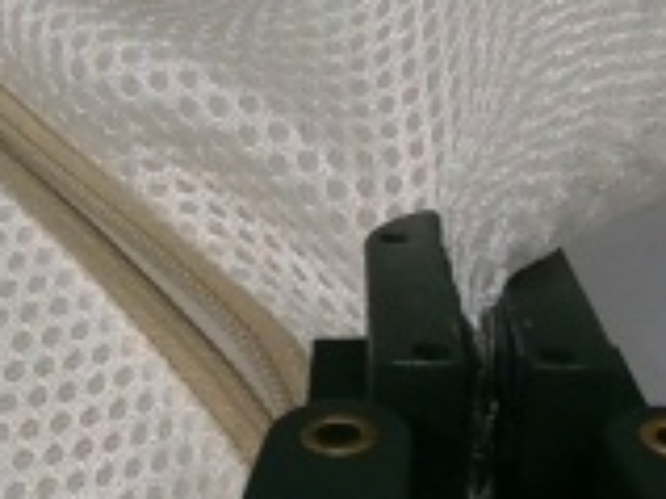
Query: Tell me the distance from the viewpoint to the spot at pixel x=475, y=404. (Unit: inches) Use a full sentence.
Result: The camera is separated from the spot at pixel x=475, y=404 by 3.3in.
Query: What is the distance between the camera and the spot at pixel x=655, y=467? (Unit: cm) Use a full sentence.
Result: The spot at pixel x=655, y=467 is at a depth of 6.6cm.
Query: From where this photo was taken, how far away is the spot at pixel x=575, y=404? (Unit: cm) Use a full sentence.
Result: Seen from the camera, the spot at pixel x=575, y=404 lies at a depth of 7.6cm.
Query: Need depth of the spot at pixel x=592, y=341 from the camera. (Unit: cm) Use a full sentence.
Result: The spot at pixel x=592, y=341 has a depth from the camera of 8.0cm.
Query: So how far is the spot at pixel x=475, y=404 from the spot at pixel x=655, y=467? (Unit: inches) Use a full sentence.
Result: distance from the spot at pixel x=475, y=404 to the spot at pixel x=655, y=467 is roughly 0.8in
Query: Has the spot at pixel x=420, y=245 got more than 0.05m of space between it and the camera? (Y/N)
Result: Y
